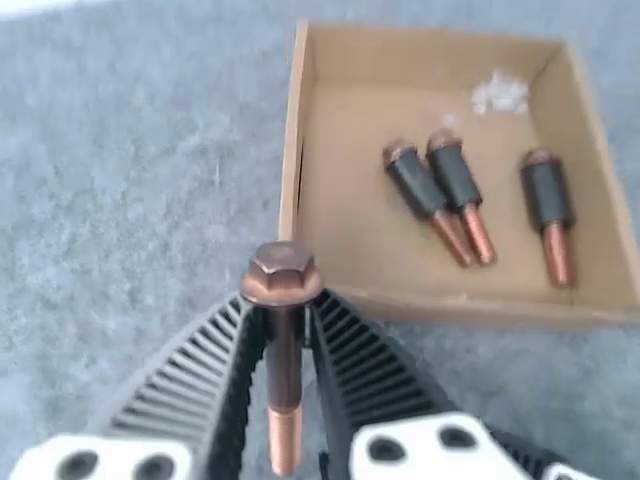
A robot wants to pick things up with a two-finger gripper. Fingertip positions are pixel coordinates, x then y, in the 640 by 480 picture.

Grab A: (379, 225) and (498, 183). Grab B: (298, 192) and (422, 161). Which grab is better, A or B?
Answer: A

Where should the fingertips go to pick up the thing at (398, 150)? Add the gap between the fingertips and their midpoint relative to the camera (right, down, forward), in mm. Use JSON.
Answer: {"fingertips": [[390, 222], [490, 192]], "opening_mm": 58, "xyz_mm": [65, -18, 239]}

